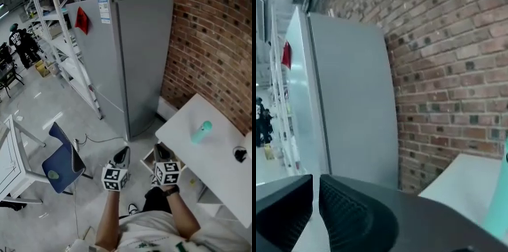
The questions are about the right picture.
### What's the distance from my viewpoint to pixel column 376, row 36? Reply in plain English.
From the viewpoint of this photo, pixel column 376, row 36 is 724 mm away.

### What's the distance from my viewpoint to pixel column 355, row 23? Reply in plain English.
From the viewpoint of this photo, pixel column 355, row 23 is 611 mm away.

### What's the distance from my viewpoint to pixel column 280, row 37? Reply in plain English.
From the viewpoint of this photo, pixel column 280, row 37 is 693 mm away.

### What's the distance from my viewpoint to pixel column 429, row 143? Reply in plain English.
From the viewpoint of this photo, pixel column 429, row 143 is 840 mm away.

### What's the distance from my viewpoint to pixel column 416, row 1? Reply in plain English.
From the viewpoint of this photo, pixel column 416, row 1 is 625 mm away.

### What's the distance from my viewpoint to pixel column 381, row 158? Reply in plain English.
From the viewpoint of this photo, pixel column 381, row 158 is 804 mm away.

